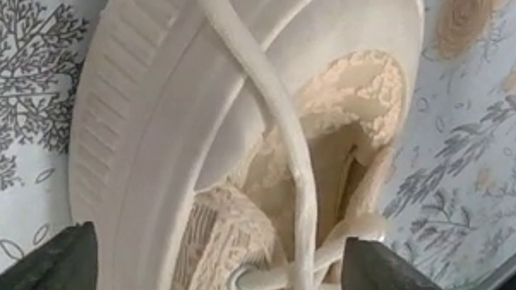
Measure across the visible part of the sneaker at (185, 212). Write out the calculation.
True span ≈ 8.3 cm
Opposite edges: (71, 198), (371, 236)
Span in pixels = √((371 − 71)² + (236 − 198)²) = 302 px
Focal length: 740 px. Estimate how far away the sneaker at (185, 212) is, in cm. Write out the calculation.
Depth = focal length × true span ÷ span in pixels = 740 × 8.3 ÷ 302 = 20.3 cm
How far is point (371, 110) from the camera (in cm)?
20.0
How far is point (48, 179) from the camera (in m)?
0.201
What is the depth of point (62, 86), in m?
0.188
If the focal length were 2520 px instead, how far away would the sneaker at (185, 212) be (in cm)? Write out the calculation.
Depth = focal length × true span ÷ span in pixels = 2520 × 8.3 ÷ 302 = 69.3 cm
